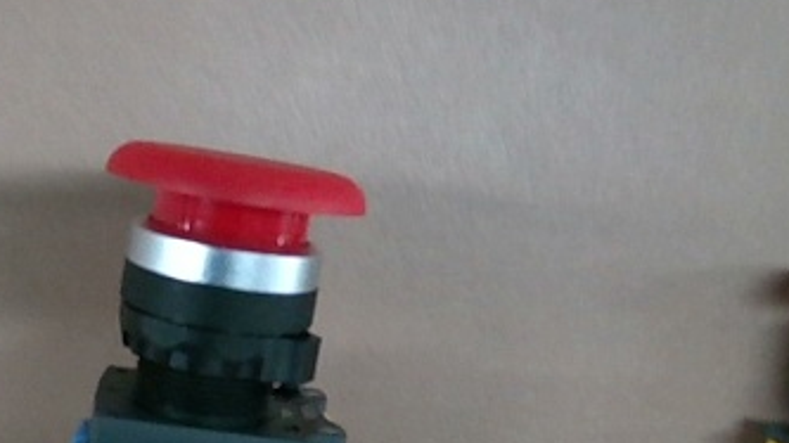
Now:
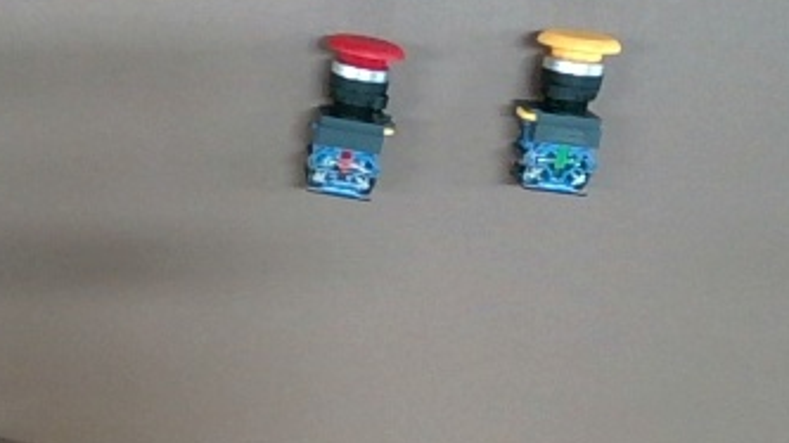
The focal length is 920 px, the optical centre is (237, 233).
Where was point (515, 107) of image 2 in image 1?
[754, 440]
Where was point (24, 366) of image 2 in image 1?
out of view
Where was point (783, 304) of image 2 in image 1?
out of view
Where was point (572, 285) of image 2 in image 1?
out of view
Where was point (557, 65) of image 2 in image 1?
out of view
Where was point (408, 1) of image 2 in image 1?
[504, 188]
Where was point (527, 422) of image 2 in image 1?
out of view
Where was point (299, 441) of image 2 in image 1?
out of view
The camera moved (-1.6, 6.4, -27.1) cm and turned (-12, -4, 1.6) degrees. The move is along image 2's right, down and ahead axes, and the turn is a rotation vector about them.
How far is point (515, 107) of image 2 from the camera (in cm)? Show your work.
Same point in image 1: (754, 440)
Lens distortion: small
Corrected for the turn = (754, 440) rotated by (12, 4, -1.6) degrees = (832, 233)
Parallax in x = 832 − 515 = 317 px
Pixels from centre = 832 − 237 = 595 px
Depth = (focal length × move right − pixels from centre × move ahead) ÷ parallax = (920 × (-1.6) − 595 × (-27.1)) ÷ 317 = (-1472 − (-16124.5)) ÷ 317 = 14652.5 ÷ 317 = 46.2 cm
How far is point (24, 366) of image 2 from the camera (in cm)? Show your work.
Same point in image 1: out of view, so can't triangulate
Estimated depth ≈ 52.0 cm
